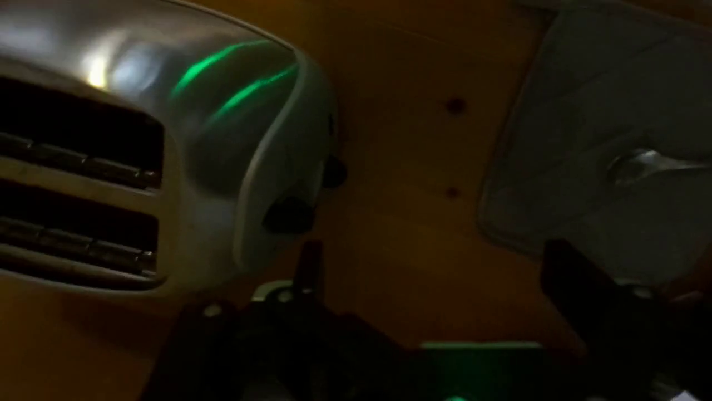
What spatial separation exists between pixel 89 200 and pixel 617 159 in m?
0.38

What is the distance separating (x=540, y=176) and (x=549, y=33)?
0.11 meters

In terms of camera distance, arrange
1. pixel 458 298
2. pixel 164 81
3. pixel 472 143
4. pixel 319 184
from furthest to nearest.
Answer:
1. pixel 458 298
2. pixel 472 143
3. pixel 319 184
4. pixel 164 81

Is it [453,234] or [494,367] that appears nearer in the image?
[494,367]

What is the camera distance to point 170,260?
0.20 meters

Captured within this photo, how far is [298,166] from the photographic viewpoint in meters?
0.23

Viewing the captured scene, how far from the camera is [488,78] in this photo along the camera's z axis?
320 millimetres

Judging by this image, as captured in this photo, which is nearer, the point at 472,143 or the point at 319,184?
the point at 319,184

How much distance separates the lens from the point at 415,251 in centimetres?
38.3

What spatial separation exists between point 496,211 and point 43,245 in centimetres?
32.2

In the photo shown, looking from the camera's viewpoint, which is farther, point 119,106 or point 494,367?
point 119,106

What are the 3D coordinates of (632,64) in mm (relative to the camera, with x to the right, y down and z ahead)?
(207, -104, 308)

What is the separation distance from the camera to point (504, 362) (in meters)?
0.09

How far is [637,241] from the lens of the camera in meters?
0.36

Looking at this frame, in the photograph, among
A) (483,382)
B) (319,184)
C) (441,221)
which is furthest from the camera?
(441,221)

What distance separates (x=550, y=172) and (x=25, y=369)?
1.586ft

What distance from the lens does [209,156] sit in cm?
18.5

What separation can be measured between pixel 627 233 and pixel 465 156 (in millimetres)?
163

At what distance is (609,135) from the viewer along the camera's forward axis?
12.98 inches

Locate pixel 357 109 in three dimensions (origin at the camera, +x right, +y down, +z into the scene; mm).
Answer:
(0, -77, 337)

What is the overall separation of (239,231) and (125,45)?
98mm

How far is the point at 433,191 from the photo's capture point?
1.180ft

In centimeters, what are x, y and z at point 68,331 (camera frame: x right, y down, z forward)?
(-25.2, 11.2, 35.6)
